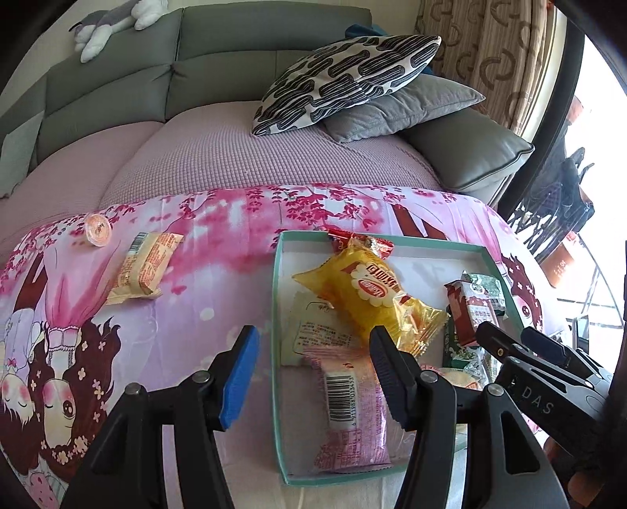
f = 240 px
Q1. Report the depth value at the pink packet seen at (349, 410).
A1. 5.4in

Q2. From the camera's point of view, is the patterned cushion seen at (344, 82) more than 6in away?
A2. Yes

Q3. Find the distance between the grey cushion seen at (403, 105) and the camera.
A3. 16.0in

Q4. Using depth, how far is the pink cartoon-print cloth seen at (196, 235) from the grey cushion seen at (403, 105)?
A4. 19.1in

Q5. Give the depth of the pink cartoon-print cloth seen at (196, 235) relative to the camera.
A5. 10.4in

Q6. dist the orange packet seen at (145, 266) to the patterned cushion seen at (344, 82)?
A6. 17.2in

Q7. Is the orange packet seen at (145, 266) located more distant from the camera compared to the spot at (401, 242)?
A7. No

